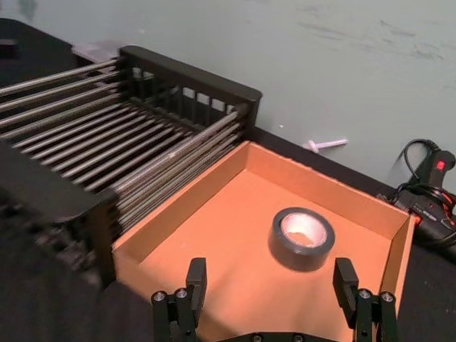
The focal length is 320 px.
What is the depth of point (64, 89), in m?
0.366
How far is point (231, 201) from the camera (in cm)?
34.6
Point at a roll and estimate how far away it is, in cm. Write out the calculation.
Position in the image: (288, 248)
Endpoints: (272, 225), (328, 253)
Size in pixels = √((328 - 272)² + (253 - 225)²) = 63 px
Real size ≈ 5.5 cm
Distance from the camera = focal length × real size / size in pixels = 320 × 5.5 / 63 = 27.9 cm
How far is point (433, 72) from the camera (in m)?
0.349
